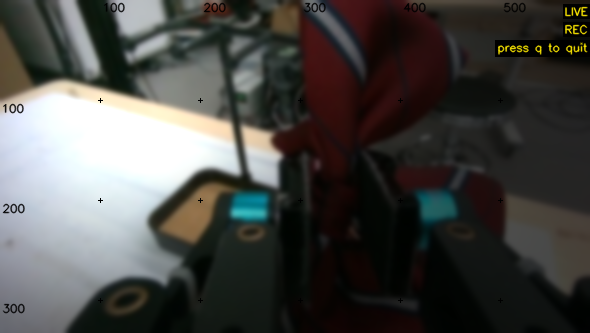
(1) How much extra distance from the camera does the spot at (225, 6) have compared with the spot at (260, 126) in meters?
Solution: By about 1.01 m.
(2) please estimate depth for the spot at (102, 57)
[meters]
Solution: It's about 1.32 m away.
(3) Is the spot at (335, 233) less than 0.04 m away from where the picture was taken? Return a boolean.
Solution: False
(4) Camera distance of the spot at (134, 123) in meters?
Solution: 0.52 m.
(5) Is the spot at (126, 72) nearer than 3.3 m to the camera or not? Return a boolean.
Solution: True
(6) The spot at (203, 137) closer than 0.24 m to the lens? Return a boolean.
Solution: False
